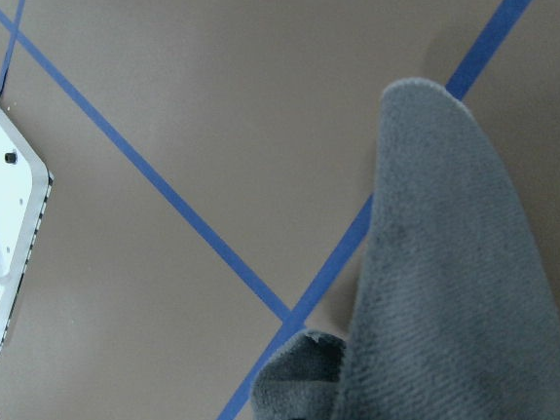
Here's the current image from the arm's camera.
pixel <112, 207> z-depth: 360 millimeters
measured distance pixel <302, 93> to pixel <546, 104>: 118 millimeters
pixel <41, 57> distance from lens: 400 millimeters
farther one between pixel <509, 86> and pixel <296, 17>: Pixel <296, 17>
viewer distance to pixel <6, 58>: 438 millimeters
